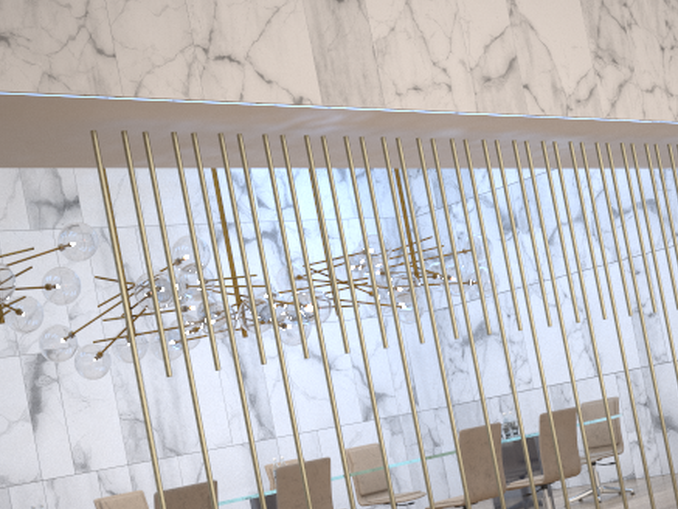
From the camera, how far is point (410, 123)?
6.56 meters

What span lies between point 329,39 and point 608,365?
10512 mm

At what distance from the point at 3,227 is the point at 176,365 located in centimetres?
235

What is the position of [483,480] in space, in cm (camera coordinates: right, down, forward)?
(113, 177, 1064)

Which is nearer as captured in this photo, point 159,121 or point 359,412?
point 159,121

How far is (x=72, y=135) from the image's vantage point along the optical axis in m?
5.67

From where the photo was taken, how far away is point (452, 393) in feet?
57.9

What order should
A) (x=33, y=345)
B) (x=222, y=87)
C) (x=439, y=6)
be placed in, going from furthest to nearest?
(x=33, y=345), (x=439, y=6), (x=222, y=87)

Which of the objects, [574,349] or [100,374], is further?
[574,349]

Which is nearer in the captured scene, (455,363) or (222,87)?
(222,87)

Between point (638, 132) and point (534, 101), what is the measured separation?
1.22 metres

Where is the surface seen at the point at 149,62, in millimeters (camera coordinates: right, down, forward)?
(-712, -719, 5354)

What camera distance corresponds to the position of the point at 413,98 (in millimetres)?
6311

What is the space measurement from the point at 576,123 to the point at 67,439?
26.5 feet

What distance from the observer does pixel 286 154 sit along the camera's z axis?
20.0 ft

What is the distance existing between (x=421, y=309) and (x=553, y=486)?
215 inches

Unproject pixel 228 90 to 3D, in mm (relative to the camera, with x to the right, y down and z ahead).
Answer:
(-434, -645, 5587)

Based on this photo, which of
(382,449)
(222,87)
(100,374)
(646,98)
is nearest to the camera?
(222,87)

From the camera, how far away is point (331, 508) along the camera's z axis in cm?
957

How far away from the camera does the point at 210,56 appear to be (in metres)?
5.56

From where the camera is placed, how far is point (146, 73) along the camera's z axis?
17.5 ft

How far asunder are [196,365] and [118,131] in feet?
31.3

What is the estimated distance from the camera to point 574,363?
53.1 ft
